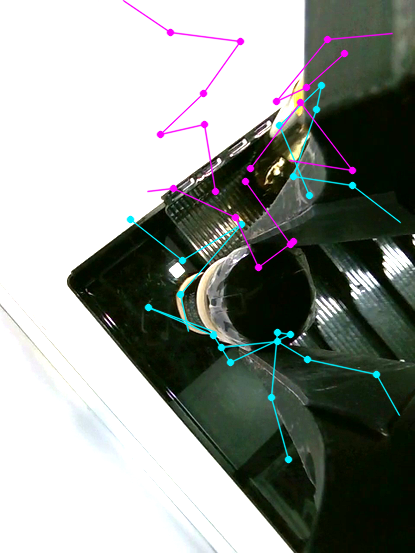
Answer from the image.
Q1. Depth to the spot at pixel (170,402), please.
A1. 0.269 m

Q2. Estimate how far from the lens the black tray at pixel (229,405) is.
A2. 0.284 m

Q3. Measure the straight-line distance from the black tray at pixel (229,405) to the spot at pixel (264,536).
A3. 0.113 m

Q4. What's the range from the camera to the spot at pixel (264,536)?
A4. 0.281 m

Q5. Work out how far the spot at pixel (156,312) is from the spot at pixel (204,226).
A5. 0.083 m

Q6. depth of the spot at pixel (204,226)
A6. 0.290 m

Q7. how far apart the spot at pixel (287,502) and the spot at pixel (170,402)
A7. 0.131 m

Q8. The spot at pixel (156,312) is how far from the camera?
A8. 0.282 m

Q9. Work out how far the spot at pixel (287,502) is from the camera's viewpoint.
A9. 0.281 m

